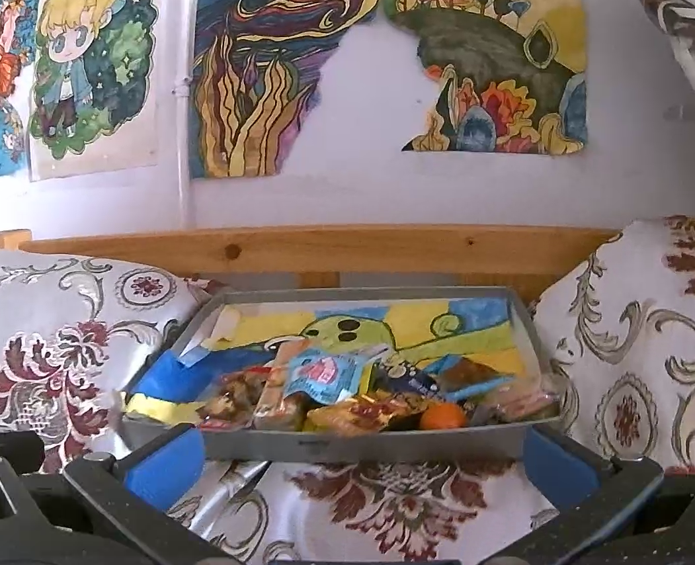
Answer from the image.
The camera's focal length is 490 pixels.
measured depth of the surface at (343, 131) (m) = 0.613
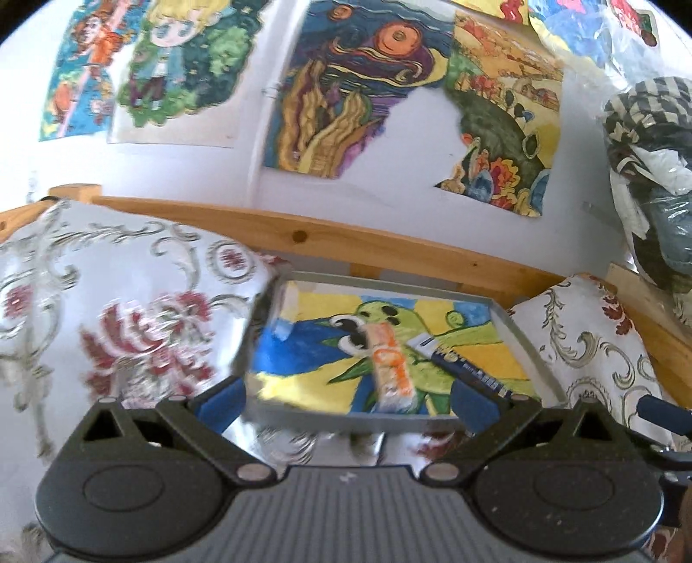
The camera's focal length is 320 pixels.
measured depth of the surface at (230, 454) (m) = 0.065
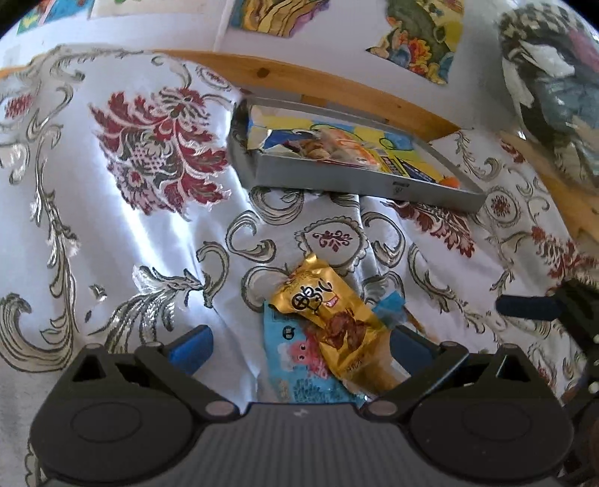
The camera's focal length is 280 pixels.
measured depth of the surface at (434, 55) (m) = 0.481
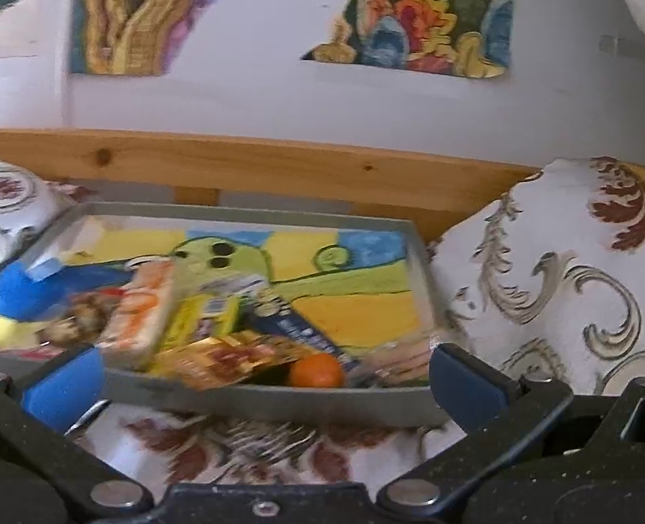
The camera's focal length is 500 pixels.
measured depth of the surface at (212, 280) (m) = 0.436
